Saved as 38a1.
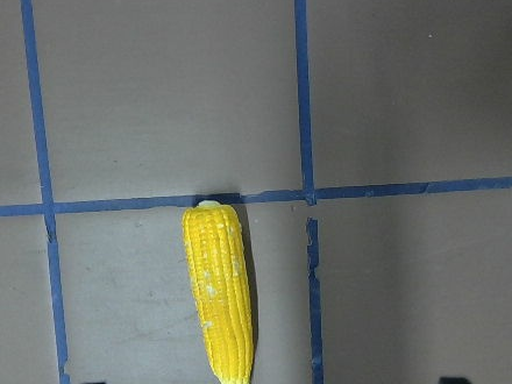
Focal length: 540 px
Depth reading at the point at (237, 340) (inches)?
Estimated at 18.2in.

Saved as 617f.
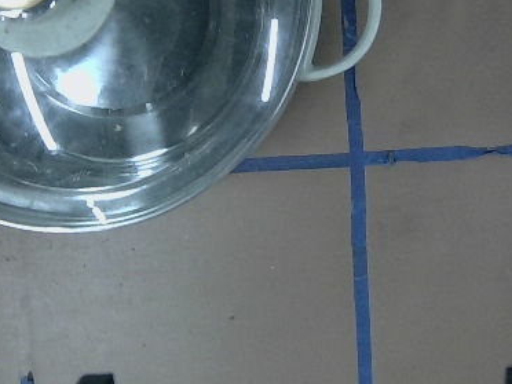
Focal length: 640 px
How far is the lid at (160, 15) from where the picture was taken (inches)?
About 15.1in.

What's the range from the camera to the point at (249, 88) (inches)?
It's about 13.1in away.

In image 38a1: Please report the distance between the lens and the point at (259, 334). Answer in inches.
19.9in.

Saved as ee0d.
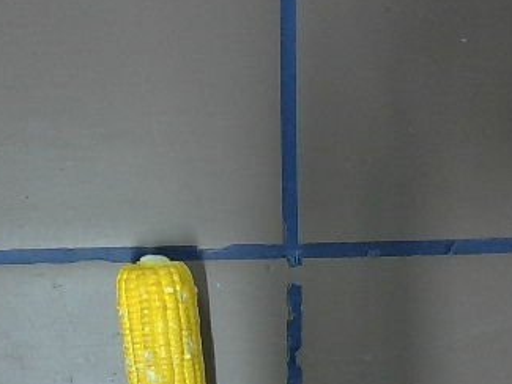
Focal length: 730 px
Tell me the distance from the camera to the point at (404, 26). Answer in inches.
It's 19.1in away.

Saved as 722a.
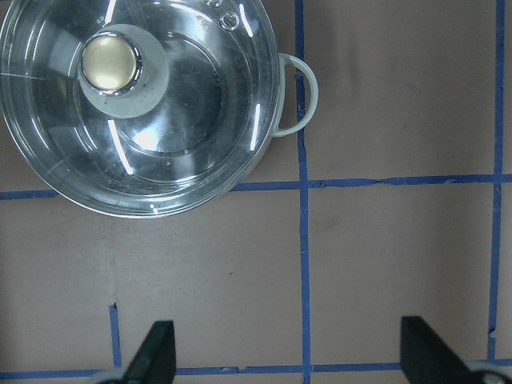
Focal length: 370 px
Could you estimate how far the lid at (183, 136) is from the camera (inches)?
It's 15.8in away.

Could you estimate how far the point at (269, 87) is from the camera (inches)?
The depth is 12.5in.

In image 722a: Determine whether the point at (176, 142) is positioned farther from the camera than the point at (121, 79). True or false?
True

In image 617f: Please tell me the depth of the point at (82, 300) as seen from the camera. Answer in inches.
Around 18.4in.

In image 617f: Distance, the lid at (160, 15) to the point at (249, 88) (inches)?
Approximately 3.7in.

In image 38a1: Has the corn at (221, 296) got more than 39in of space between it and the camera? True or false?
False

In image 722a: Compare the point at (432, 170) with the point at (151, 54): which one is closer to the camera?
Looks like the point at (151, 54).

